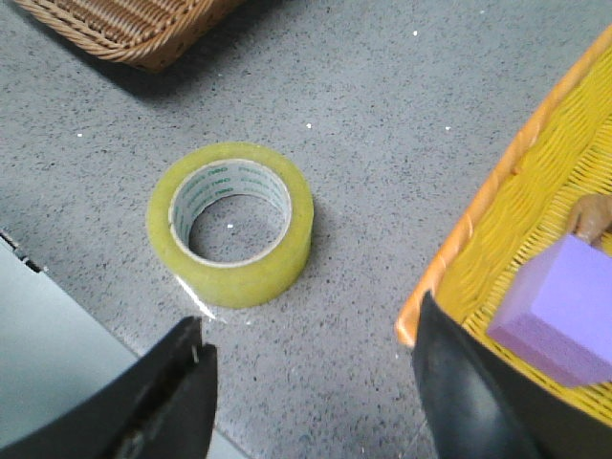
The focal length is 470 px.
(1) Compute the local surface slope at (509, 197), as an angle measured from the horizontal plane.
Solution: 53°
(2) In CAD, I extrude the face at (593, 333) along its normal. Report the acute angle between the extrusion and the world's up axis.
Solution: 3°
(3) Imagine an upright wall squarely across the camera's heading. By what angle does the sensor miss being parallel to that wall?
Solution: 66°
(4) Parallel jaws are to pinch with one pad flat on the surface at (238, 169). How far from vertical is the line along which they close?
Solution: 87°
